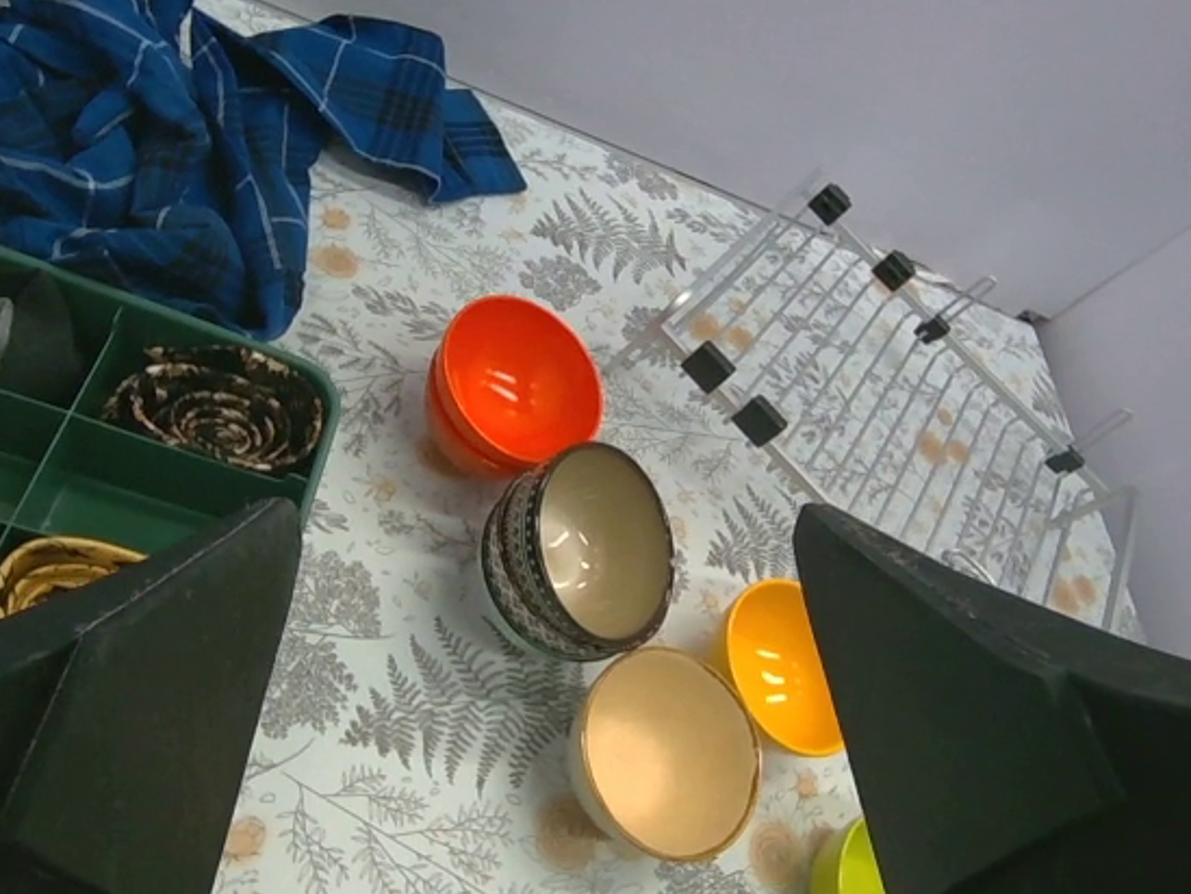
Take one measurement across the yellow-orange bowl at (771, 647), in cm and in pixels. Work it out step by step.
Physical size ≈ 10.7 cm
Edges: (751, 586), (797, 751)
Apparent size = √((797 − 751)² + (751 − 586)²) = 171 px
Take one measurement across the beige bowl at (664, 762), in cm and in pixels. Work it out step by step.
Physical size ≈ 10.5 cm
Edges: (582, 713), (755, 795)
Apparent size = √((755 − 582)² + (795 − 713)²) = 191 px
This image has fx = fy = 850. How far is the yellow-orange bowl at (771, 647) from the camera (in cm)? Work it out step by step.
Distance = focal length × physical size / apparent size = 850 × 10.7 / 171 = 53.2 cm
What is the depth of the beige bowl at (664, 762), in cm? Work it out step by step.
Distance = focal length × physical size / apparent size = 850 × 10.5 / 191 = 46.7 cm
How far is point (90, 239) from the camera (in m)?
0.417
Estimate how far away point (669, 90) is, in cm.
77.7
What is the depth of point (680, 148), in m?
0.835
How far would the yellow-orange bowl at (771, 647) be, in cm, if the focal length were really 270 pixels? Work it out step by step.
Distance = focal length × physical size / apparent size = 270 × 10.7 / 171 = 16.9 cm
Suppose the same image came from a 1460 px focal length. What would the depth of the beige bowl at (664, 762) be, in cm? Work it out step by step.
Distance = focal length × physical size / apparent size = 1460 × 10.5 / 191 = 80.3 cm
